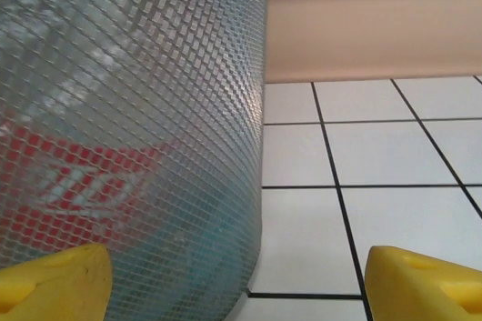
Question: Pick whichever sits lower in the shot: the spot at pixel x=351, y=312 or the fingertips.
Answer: the spot at pixel x=351, y=312

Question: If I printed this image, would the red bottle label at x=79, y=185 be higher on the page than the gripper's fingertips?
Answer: yes

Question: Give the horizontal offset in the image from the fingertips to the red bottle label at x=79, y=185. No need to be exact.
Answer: left by 5 centimetres

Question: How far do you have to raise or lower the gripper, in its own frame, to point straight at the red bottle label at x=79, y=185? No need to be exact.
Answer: up by 1 centimetre

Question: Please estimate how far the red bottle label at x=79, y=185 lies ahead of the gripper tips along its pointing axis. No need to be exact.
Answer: around 2 centimetres

